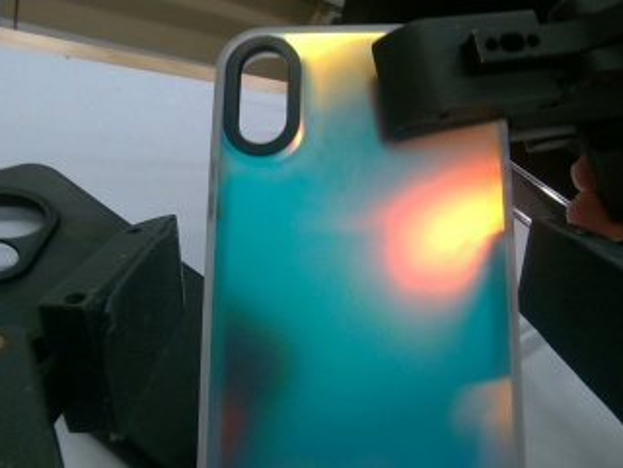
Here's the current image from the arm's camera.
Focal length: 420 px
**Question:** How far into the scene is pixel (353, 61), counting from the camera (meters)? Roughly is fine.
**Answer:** approx. 0.10 meters

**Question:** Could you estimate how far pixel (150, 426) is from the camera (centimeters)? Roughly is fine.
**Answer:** approx. 13 centimeters

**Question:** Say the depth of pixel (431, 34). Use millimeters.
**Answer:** approx. 92 millimeters

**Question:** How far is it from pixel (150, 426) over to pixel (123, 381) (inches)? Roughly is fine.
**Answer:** approx. 3 inches

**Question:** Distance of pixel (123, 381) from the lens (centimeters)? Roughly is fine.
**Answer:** approx. 7 centimeters

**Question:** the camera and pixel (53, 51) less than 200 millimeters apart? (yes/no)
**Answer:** no

